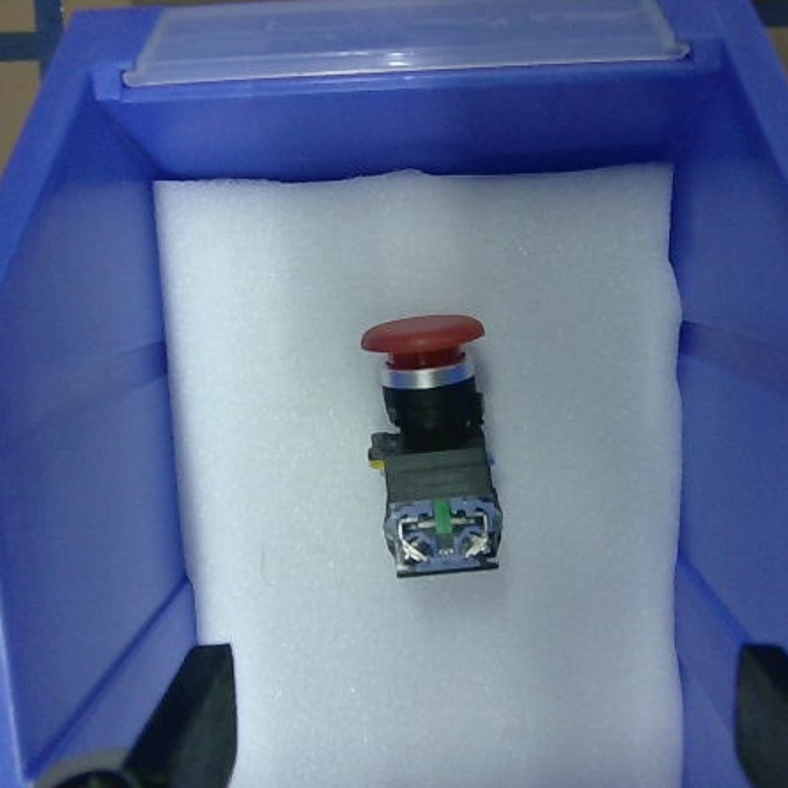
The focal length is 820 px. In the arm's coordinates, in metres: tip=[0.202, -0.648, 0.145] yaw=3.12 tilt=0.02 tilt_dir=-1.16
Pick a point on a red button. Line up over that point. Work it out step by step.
Red button: at (431, 452)
Spot straight below the gripper: (475, 524)
Offset right in the image ≈ -0.013 m
Offset up in the image ≈ 0.023 m
Image right, in the arm's axes = (cos(yaw), sin(yaw)) = (cos(3.12), sin(3.12)) = (-1.000, 0.022)
Image up, in the arm's axes = (-sin(yaw), cos(yaw)) = (-0.022, -1.000)
Move = offset right * image right + offset up * image up = -0.013 * (-1.000, 0.022) + 0.023 * (-0.022, -1.000) = (0.012, -0.023) m
New position = tip + move = (0.202, -0.648) + (0.012, -0.023) = (0.214, -0.671) m
Length of the move = sqrt(0.012^2 + (-0.023)^2) = 0.026 m
Lined up before the move (within 0.02 m)? 0.026 >= 0.02, so no
